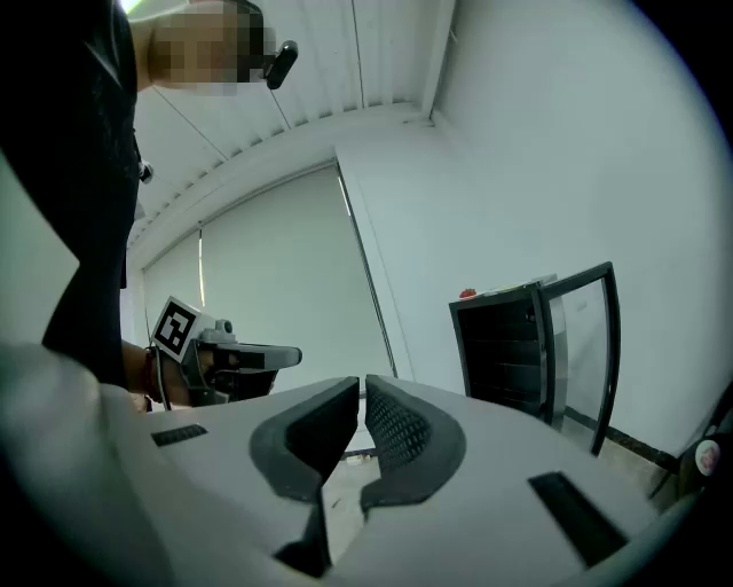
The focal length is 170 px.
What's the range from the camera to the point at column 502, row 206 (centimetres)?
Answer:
Maybe 98 cm.
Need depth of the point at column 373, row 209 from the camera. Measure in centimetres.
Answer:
It's 121 cm away.
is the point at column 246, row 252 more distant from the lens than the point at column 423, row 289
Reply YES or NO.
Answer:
YES
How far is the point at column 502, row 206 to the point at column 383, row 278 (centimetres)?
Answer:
The distance is about 101 cm.
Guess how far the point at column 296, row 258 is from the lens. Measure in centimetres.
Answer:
138 cm from the camera.
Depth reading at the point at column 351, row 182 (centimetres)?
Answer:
125 cm, roughly.
